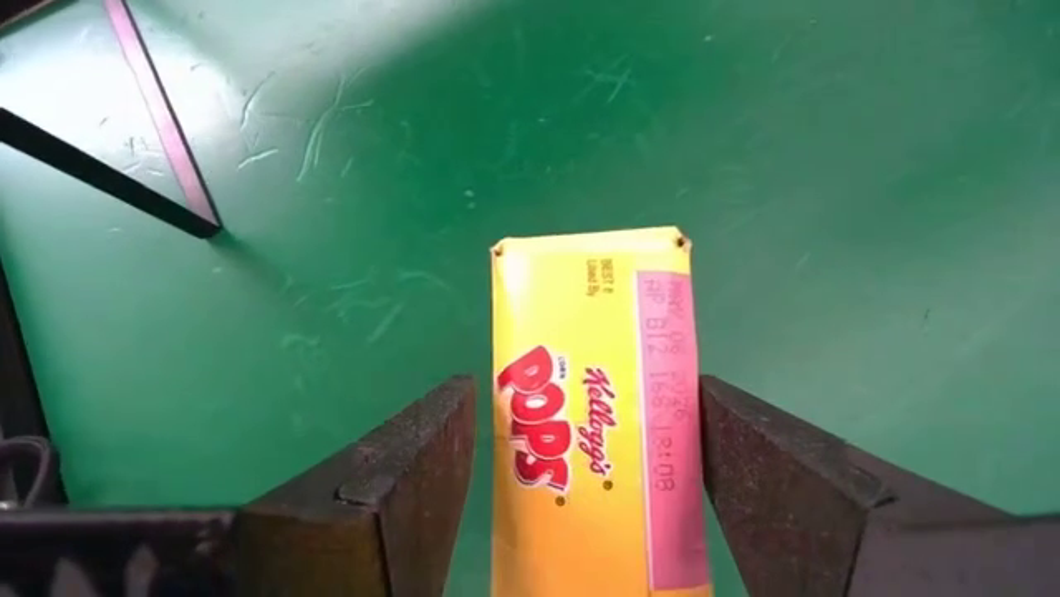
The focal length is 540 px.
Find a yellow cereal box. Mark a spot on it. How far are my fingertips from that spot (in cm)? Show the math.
Where the fingertips would meet: at (584, 398), depth ≈ 11.0 cm
Yellow cereal box: at (598, 483), depth ≈ 9.4 cm
Ahead = object depth - fingertip depth = 9.4 - 11.0 = -1.6 cm
Right of the fingertips ≈ 0.1 cm
Down from the fingertips ≈ 1.2 cm
Total distance = √(ahead² + right² + down²) = √((-1.6)² + 0.1² + 1.2²) = 2.0 cm
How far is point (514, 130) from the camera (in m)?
0.254
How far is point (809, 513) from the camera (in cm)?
6.8
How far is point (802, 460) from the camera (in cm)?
6.9
